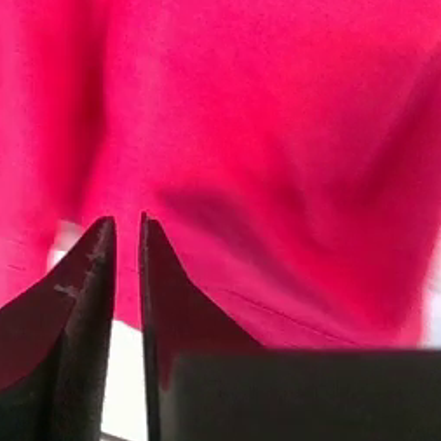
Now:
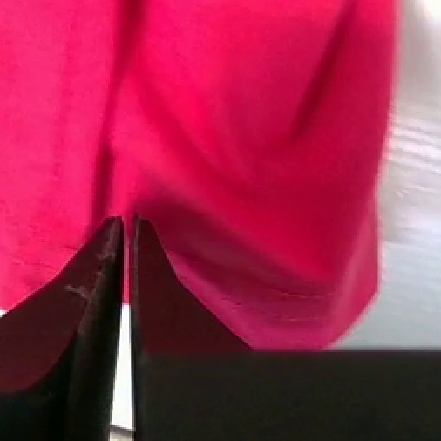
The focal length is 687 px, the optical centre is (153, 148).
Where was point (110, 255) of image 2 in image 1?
on the gripper
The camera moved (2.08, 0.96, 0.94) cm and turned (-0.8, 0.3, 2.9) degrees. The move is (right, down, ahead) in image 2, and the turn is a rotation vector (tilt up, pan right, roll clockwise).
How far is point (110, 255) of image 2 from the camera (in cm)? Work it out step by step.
Match in image 1: it moves with the camera, so can't triangulate
Depth by eye ≈ 12.3 cm
